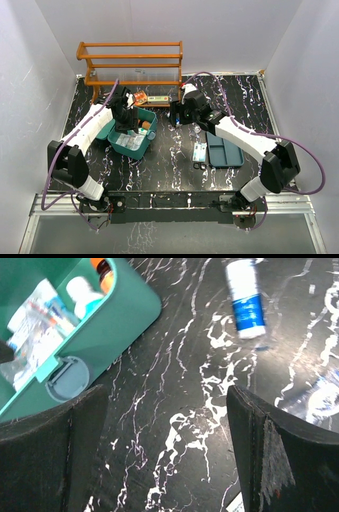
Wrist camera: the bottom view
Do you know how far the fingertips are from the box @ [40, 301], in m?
0.270 metres

